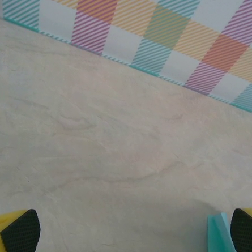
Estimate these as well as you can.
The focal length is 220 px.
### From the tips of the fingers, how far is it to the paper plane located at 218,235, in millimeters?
about 361 mm

